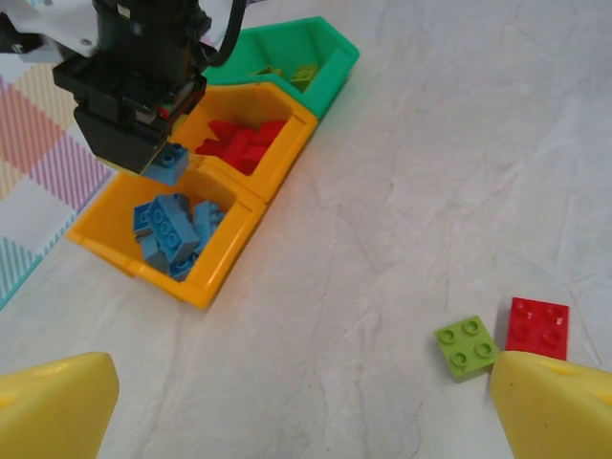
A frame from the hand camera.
To slide the blue bricks located at (173,230) toward the red brick located at (537,328), which way do I push it, left or right, from the camera's view?
A) right
B) left
A
Along the image's horizontal, which way should someone push the blue bricks located at (173,230) to move it toward the lime brick located at (469,347), right or left?
A) right
B) left
A
If you stood opposite the camera facing the lens, which side is the lime brick located at (469,347) on, left or right?
A) left
B) right
A
